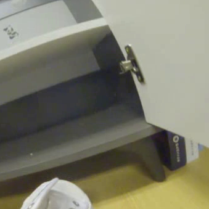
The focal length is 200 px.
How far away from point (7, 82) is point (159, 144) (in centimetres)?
41.7

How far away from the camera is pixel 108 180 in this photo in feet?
1.269

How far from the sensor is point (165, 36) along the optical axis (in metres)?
0.192

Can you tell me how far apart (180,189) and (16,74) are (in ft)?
1.470

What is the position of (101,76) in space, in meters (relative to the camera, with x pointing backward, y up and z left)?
(-0.536, 0.086, 0.005)

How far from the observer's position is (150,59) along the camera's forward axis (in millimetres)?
244

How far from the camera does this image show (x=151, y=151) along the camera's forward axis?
0.339m

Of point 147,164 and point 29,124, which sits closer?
point 147,164

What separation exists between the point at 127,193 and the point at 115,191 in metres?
0.027

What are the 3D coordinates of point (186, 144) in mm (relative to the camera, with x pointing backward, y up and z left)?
(-379, -79, -177)

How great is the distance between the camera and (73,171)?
18.16 inches

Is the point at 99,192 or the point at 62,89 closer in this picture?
the point at 99,192

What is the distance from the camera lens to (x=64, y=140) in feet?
1.164

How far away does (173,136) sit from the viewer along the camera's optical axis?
36.8cm

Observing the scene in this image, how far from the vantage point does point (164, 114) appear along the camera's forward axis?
26.5 centimetres

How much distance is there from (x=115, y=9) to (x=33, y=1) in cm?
39.8

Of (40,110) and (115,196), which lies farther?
(40,110)
